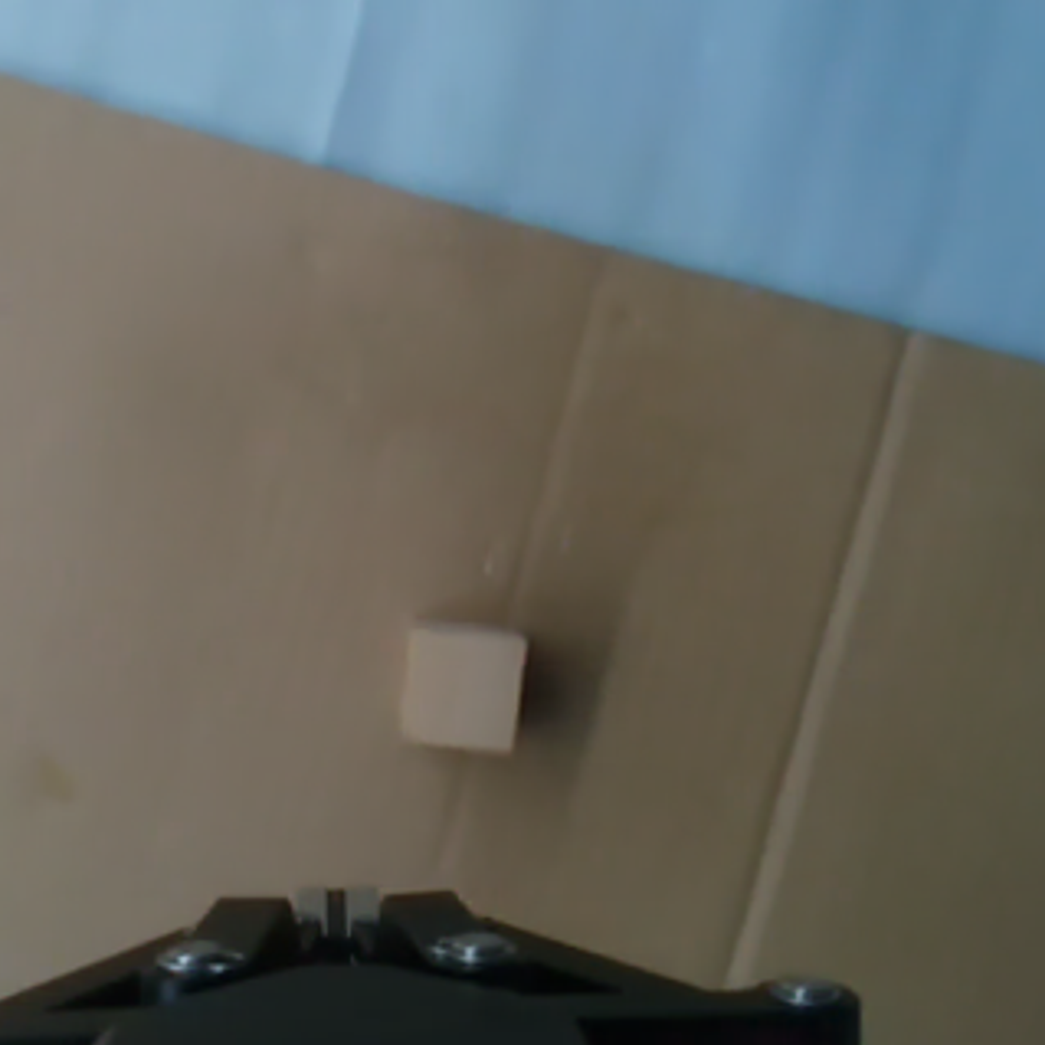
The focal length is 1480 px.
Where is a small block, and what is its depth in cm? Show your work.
Position in the image: (460, 712)
Edges: (454, 749), (470, 628)
Size in pixels = sqrt((470 - 454)**2 + (749 - 628)**2) = 122 px
Actual size ~ 3.2 cm
Distance from the camera = focal length * actual size / size in pixels = 1480 * 3.2 / 122 = 38.8 cm
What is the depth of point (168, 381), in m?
0.415
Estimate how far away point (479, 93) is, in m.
0.418
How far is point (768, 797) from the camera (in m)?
0.416
